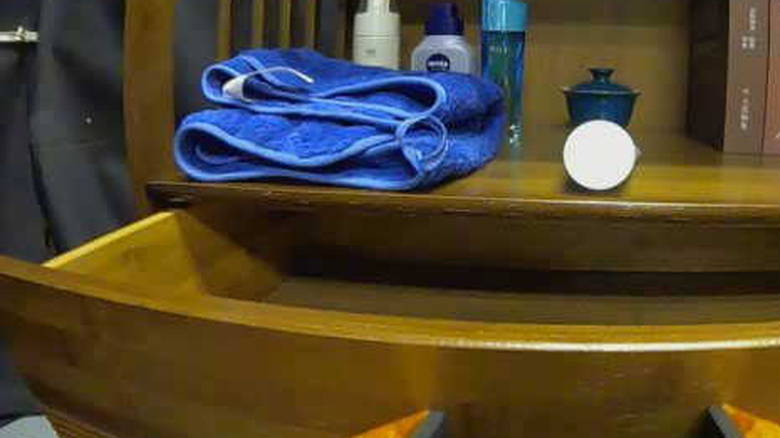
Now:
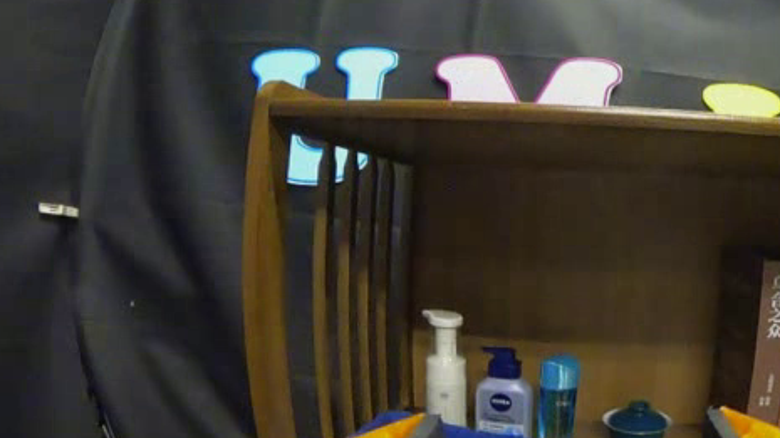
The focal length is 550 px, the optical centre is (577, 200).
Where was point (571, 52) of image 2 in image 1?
out of view
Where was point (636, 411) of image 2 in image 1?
[600, 78]
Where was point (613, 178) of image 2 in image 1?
out of view
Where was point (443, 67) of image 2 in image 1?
out of view
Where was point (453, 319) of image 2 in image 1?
out of view
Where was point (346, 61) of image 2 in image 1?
out of view
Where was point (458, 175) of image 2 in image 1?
out of view
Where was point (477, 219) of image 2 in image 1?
out of view
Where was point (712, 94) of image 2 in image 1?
out of view
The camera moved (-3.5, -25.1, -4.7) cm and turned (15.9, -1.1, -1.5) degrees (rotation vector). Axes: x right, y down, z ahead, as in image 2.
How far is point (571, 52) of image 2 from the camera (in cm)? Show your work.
In image 1: out of view, so can't triangulate
Depth by eye ≈ 104.9 cm
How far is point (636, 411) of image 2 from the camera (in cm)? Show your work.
In image 1: (600, 78)
Lens distortion: too large to triangulate
Depth by eye ≈ 55.8 cm
